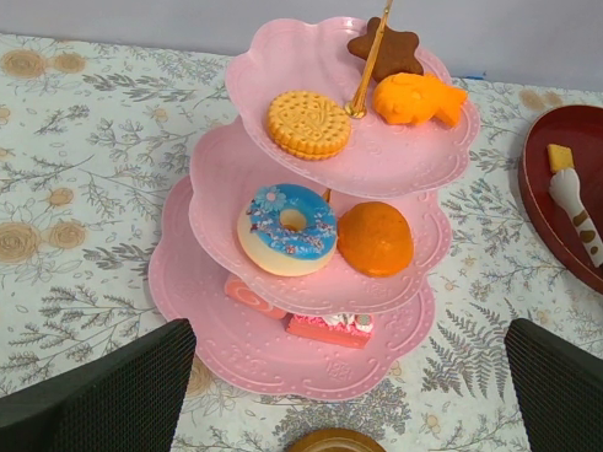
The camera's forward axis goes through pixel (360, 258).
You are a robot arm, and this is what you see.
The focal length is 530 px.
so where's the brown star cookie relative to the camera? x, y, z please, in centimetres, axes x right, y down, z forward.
(2.2, -12.6, 33.9)
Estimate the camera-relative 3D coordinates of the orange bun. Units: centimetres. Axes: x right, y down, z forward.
(1.3, -0.8, 38.3)
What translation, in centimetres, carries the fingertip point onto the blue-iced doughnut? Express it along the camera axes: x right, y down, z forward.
(-4.8, -4.4, 21.6)
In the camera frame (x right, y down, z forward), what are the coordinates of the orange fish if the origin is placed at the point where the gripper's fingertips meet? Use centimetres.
(3.5, -11.7, 17.4)
